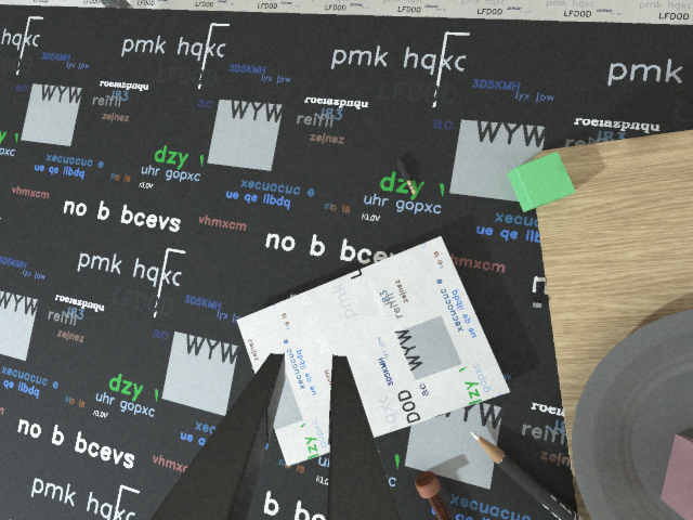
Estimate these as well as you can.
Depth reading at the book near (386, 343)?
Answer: 259 millimeters.
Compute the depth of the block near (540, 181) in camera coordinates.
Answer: 246 millimeters.
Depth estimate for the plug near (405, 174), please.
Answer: 275 millimeters.
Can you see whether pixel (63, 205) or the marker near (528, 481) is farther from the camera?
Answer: Pixel (63, 205).
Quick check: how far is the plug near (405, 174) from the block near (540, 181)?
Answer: 109 millimeters.
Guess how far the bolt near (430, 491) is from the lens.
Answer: 245 millimeters.
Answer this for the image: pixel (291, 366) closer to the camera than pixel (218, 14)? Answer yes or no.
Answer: Yes.
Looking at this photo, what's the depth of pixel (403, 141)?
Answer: 285 millimeters.
